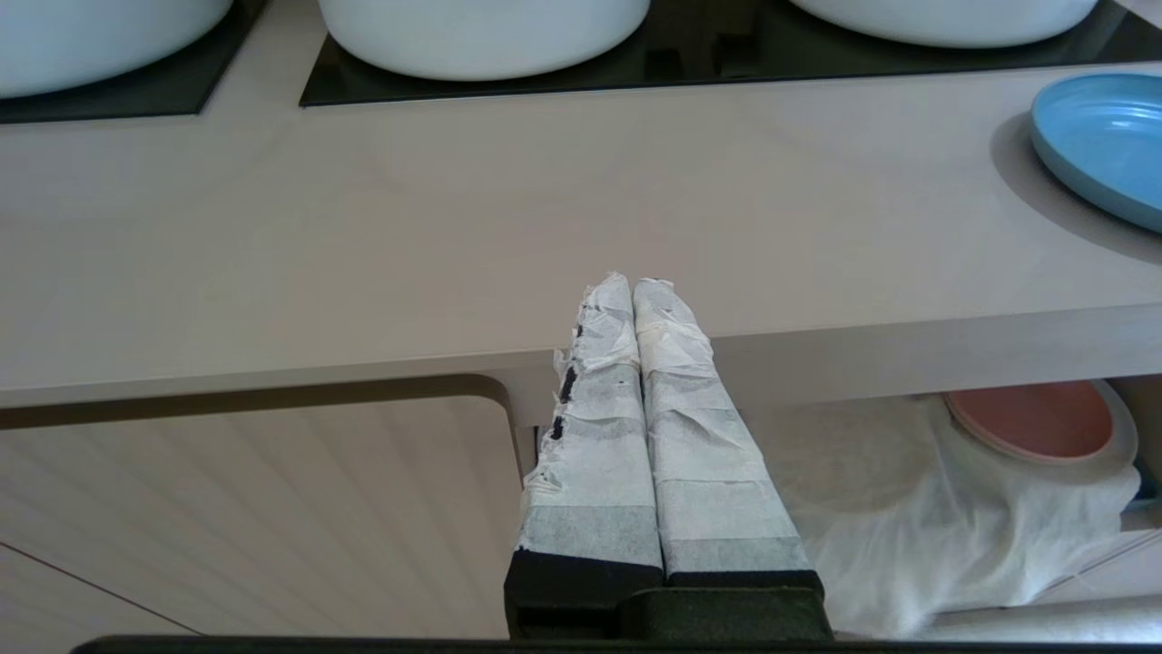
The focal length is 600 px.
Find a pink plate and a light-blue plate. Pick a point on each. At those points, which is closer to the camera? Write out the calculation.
Pink plate: pixel (1042, 421), depth ≈ 77.9 cm
Light-blue plate: pixel (1099, 110), depth ≈ 47.5 cm
Depths: 47.5 < 77.9
Closer to the camera: light-blue plate
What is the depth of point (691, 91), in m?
0.504
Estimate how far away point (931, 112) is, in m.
0.486
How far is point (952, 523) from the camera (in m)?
0.729
